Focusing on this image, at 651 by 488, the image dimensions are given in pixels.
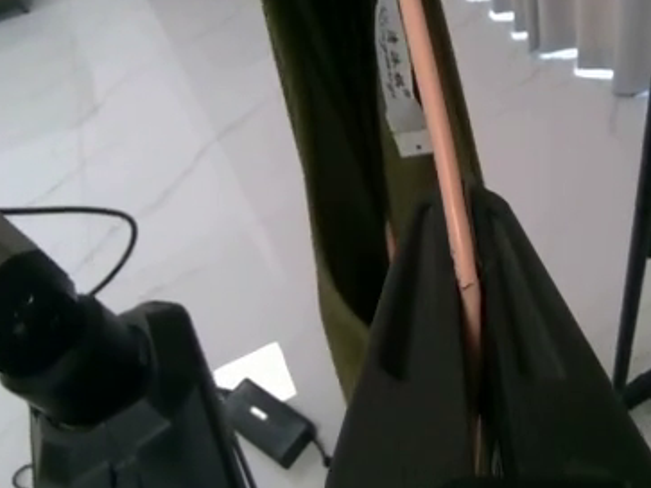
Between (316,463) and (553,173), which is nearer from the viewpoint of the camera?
(316,463)

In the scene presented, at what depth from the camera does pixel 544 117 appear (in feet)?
5.486

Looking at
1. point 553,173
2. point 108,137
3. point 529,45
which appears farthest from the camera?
point 108,137

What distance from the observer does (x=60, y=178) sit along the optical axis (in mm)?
2167

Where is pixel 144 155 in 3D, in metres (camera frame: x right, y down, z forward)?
(-0.620, -0.313, 2.104)

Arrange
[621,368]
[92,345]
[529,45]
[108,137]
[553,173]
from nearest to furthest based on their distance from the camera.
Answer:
[92,345]
[621,368]
[553,173]
[529,45]
[108,137]

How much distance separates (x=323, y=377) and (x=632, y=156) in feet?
3.285

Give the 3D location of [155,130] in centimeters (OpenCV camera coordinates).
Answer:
(-60.9, -41.9, 218.9)

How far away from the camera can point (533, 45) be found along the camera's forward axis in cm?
189.4

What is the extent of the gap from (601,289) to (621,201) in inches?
11.30

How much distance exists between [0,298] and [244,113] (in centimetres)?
175.1

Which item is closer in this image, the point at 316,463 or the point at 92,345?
the point at 92,345

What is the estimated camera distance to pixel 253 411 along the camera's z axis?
4.055 ft

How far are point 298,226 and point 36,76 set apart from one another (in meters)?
1.877

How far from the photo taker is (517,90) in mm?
1792

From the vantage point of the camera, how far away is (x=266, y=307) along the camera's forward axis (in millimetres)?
1473

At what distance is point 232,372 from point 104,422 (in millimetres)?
894

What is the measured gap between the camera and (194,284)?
63.17 inches

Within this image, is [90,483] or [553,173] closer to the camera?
[90,483]

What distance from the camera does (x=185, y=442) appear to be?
46.7 cm

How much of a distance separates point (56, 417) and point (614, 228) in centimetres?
126.4

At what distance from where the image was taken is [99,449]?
1.584 feet

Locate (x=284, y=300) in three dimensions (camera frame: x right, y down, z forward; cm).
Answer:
(-9.5, 13.7, 146.8)
